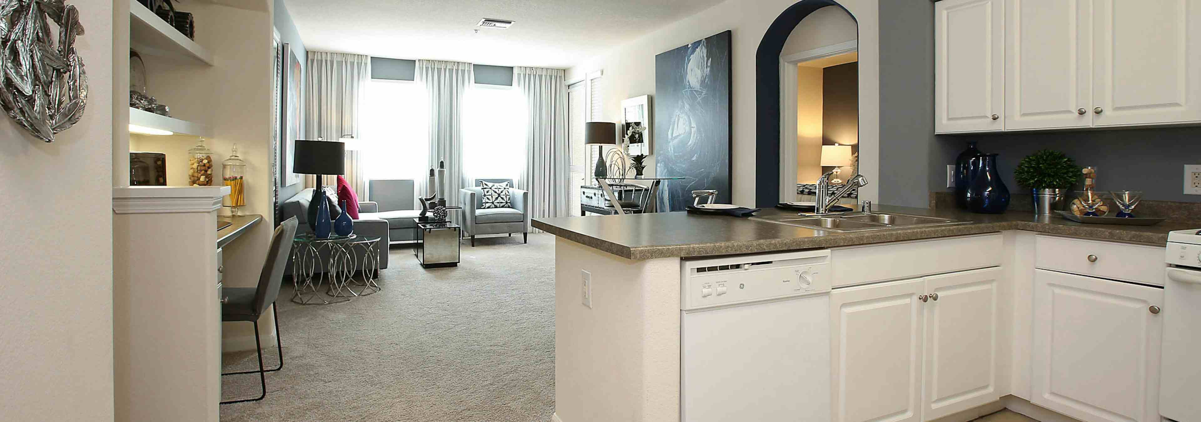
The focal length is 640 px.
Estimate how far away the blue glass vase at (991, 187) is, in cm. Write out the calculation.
Edges: (988, 153), (988, 213)
Real span ≈ 27.4 cm
Apparent span = 213 - 153 = 60 px
Depth = focal length × real span / apparent span = 640 × 27.4 / 60 = 292.3 cm
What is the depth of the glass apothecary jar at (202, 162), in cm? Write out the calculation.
Edges: (200, 138), (200, 185)
Real span ≈ 25.0 cm
Apparent span = 185 - 138 = 47 px
Depth = focal length × real span / apparent span = 640 × 25.0 / 47 = 340.4 cm
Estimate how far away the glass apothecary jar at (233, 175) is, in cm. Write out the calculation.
Edges: (233, 145), (233, 214)
Real span ≈ 37.1 cm
Apparent span = 214 - 145 = 69 px
Depth = focal length × real span / apparent span = 640 × 37.1 / 69 = 344.1 cm
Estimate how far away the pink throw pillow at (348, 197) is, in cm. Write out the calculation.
Edges: (342, 175), (353, 219)
Real span ≈ 40.3 cm
Apparent span = √((353 - 342)² + (219 - 175)²) = 45 px
Depth = focal length × real span / apparent span = 640 × 40.3 / 45 = 573.2 cm
